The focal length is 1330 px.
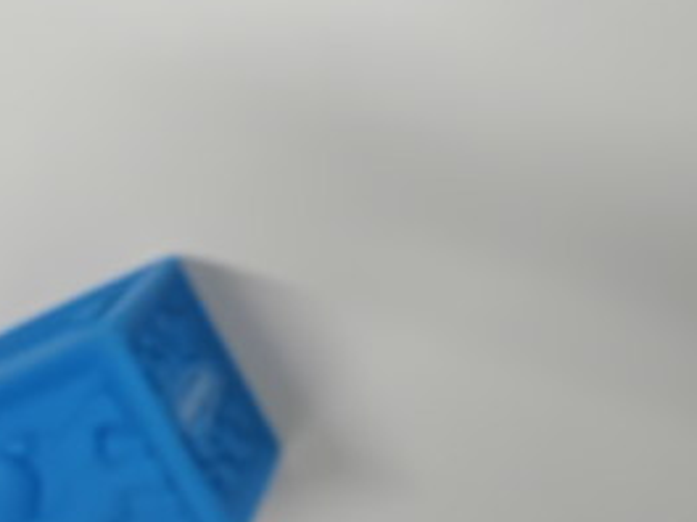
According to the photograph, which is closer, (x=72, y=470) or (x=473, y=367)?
(x=72, y=470)

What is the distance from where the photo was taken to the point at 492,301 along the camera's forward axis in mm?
301

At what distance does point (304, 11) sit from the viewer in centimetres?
29.1

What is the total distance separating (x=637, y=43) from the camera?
28.4cm

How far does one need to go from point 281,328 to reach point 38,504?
0.224ft

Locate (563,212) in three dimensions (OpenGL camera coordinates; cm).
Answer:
(4.8, 1.1, -29.4)

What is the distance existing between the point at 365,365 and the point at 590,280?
0.06 m

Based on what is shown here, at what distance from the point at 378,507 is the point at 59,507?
7.9 centimetres

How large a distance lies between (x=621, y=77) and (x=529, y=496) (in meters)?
0.10

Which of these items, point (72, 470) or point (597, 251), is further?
point (597, 251)

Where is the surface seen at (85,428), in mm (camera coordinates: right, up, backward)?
(-51, -33, -264)

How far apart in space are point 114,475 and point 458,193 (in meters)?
0.10

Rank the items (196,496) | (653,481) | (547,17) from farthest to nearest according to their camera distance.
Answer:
(653,481), (547,17), (196,496)

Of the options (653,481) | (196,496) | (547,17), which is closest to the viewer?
(196,496)

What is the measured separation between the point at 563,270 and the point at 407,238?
1.41 inches

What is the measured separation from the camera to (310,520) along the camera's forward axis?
318mm

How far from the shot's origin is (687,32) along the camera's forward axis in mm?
283

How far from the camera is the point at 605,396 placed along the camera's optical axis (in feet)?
0.99

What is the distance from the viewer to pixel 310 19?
0.29 metres

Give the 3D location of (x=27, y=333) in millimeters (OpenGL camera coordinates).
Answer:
(-68, -16, -293)

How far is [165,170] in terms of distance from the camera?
0.30m

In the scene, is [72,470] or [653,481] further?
[653,481]

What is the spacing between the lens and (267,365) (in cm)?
31.0
